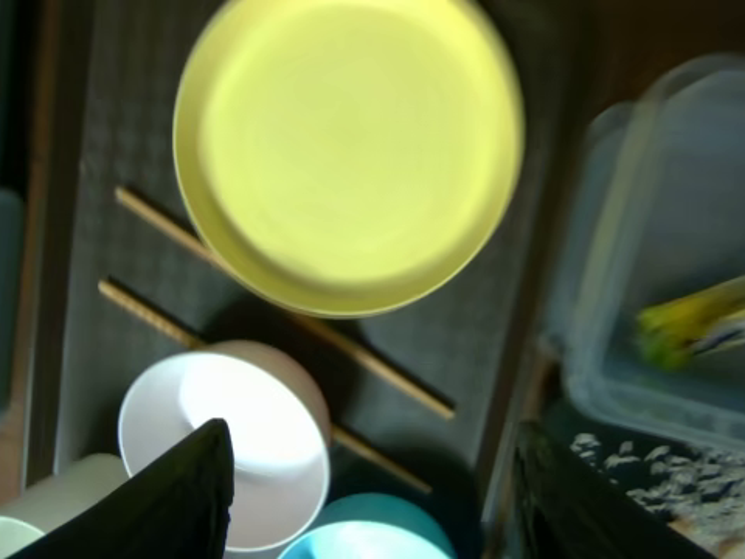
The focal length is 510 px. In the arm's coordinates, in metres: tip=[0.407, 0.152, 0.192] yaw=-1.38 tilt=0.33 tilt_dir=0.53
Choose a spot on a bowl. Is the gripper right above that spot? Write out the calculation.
Bowl: at (238, 382)
Going straight down, the gripper lands at: (406, 301)
Offset right in the picture ≈ -0.105 m
Offset up in the picture ≈ -0.057 m
Picture right, in the arm's axes = (cos(yaw), sin(yaw)) = (cos(-1.38), sin(-1.38)) = (0.190, -0.982)
Picture up, in the arm's axes = (-sin(yaw), cos(yaw)) = (0.982, 0.190)
Move = offset right × picture right + offset up × picture up = -0.105 × (0.190, -0.982) + (-0.057) × (0.982, 0.190) = (-0.076, 0.092) m
Goal = tip + move = (0.407, 0.152) + (-0.076, 0.092) = (0.331, 0.244) m
Distance to move = √((-0.076)² + 0.092²) = 0.119 m
Lined up (within 0.02 m)? 0.119 ≥ 0.02, so no
